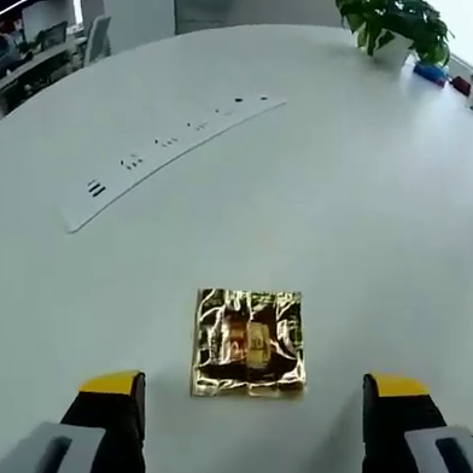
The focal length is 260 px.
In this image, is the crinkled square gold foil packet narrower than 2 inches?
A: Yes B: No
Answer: B
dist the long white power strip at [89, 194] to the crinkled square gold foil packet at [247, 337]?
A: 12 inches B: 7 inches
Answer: B
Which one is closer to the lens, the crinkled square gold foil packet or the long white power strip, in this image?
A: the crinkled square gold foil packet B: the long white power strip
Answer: A
